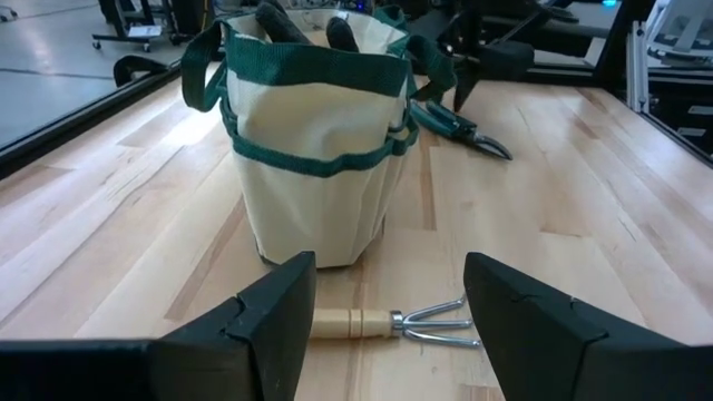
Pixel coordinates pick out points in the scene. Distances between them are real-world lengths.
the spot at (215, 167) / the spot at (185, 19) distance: 3910 mm
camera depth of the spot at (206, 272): 255 mm
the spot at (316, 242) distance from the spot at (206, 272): 85 mm
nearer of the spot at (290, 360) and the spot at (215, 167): the spot at (290, 360)
